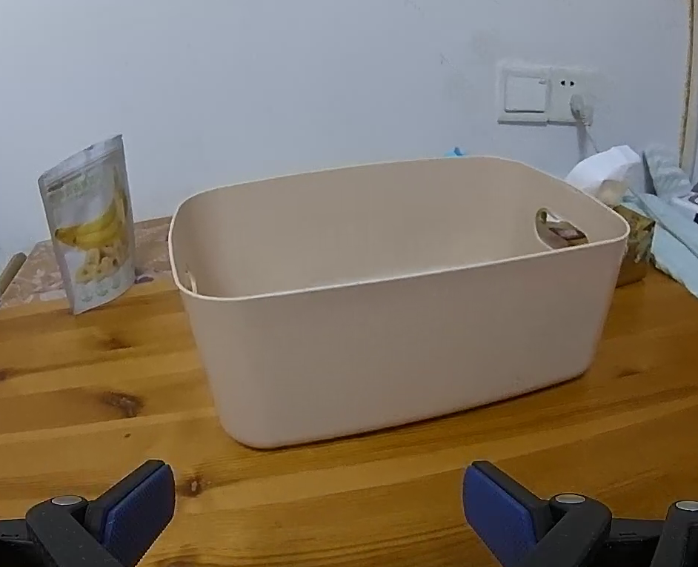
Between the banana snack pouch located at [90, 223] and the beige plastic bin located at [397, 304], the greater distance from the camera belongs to the banana snack pouch.
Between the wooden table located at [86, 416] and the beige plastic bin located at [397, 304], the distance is 251 mm.
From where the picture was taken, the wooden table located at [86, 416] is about 370 mm away.
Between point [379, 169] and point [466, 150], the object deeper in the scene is point [466, 150].
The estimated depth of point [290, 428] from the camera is 317 mm.
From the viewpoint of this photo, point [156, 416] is 367 mm away.
